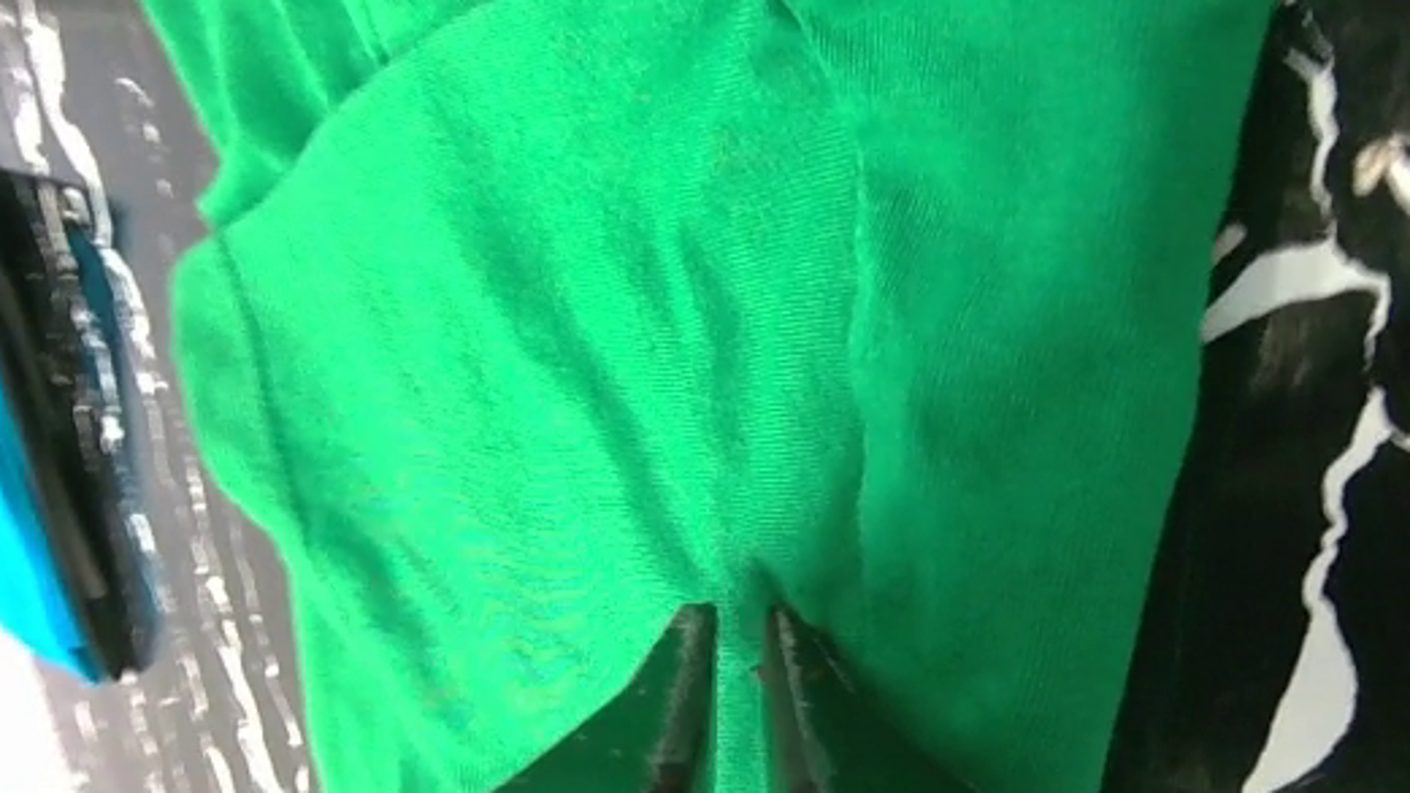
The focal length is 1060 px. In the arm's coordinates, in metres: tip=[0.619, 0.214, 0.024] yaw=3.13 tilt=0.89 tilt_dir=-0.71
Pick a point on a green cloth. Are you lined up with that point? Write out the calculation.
Green cloth: at (713, 212)
Where the gripper would land, going straight down: (737, 620)
Gap right in the picture ~ 0.003 m
Gap up in the picture ~ 0.056 m
Picture right, in the arm's axes = (cos(yaw), sin(yaw)) = (cos(3.13), sin(3.13)) = (-1.000, 0.012)
Picture up, in the arm's axes = (-sin(yaw), cos(yaw)) = (-0.012, -1.000)
Move = gap right * picture right + gap up * picture up = 0.003 * (-1.000, 0.012) + 0.056 * (-0.012, -1.000) = (-0.004, -0.056) m
Goal = tip + move = (0.619, 0.214) + (-0.004, -0.056) = (0.615, 0.158) m
Distance to move = sqrt((-0.004)**2 + (-0.056)**2) = 0.056 m
Lined up (within 0.02 m)? 0.056 >= 0.02, so no
